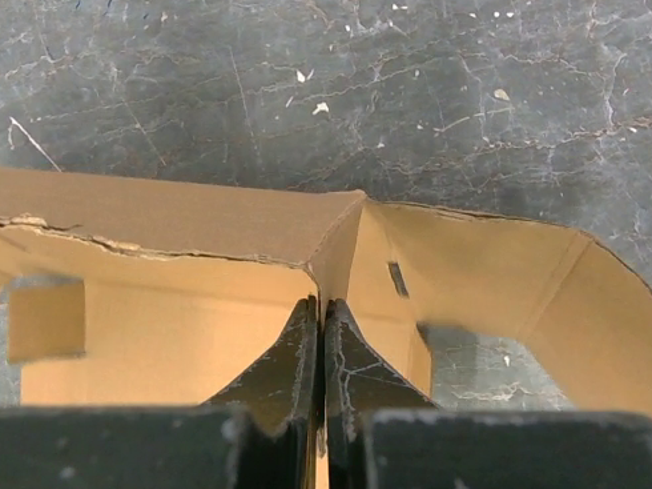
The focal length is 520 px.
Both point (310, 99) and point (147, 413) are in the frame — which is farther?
point (310, 99)

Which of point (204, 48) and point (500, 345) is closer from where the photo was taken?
point (500, 345)

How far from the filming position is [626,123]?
29.1 centimetres

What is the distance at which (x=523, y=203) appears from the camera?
0.310 metres

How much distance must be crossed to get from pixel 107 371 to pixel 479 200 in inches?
12.04

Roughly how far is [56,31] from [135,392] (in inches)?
10.97

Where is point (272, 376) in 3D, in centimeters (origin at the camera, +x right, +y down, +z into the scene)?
(-0.9, 2.3, 9.0)

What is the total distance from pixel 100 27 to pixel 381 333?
11.68 inches

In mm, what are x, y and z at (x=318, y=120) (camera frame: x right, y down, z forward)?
(-5, -80, 339)

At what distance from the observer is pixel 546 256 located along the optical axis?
0.233m

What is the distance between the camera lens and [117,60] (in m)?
0.377

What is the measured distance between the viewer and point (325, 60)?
335 mm

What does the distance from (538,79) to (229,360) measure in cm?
27.3

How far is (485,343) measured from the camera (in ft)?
1.058

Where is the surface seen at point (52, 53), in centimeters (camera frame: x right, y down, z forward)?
(-20.6, -14.3, 39.1)

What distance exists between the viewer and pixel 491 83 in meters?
0.309

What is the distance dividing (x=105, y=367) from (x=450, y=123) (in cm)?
31.3

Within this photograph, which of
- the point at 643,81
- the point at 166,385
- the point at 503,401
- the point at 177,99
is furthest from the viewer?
the point at 166,385

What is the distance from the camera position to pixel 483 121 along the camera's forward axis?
1.023 ft

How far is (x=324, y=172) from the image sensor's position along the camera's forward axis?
0.341 m

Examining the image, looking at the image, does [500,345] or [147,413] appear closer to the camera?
[147,413]

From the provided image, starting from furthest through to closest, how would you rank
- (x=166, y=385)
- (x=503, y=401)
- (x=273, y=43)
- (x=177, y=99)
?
(x=166, y=385)
(x=177, y=99)
(x=273, y=43)
(x=503, y=401)

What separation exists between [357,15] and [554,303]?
0.209 m
